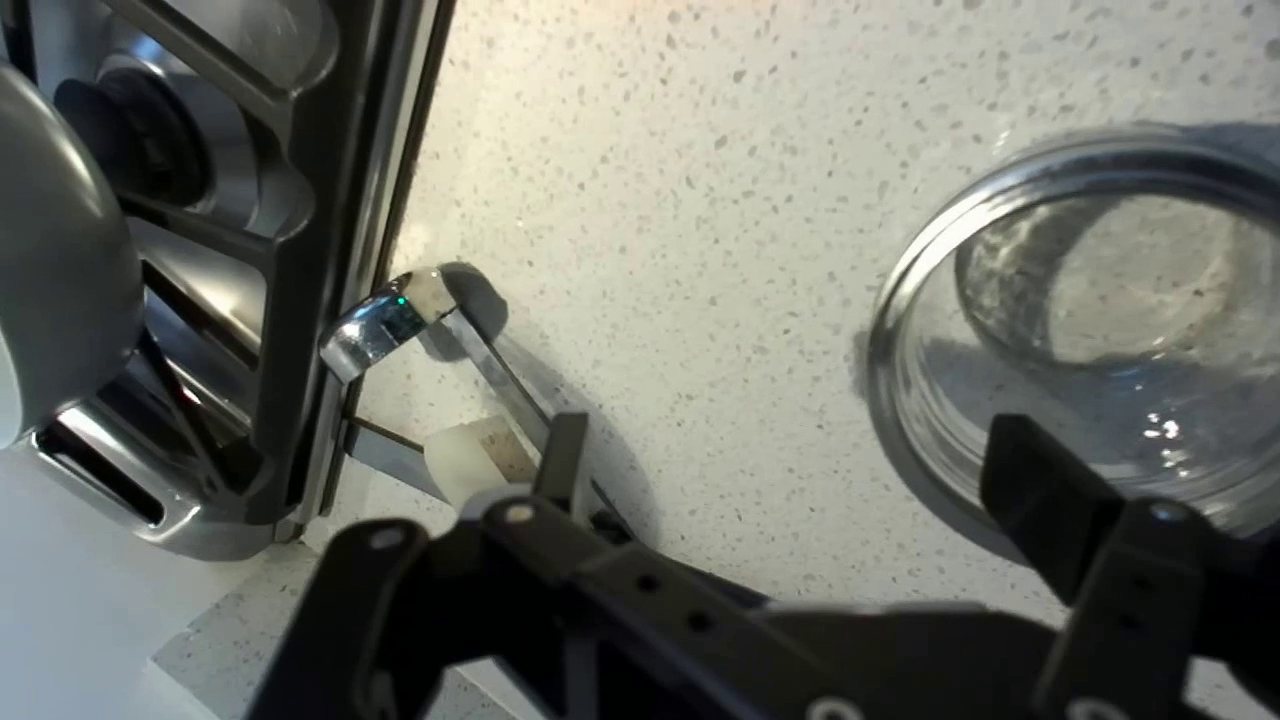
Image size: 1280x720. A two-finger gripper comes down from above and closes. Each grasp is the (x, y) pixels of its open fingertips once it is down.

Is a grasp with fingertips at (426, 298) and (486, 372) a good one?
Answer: No

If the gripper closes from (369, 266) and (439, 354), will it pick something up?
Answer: Yes

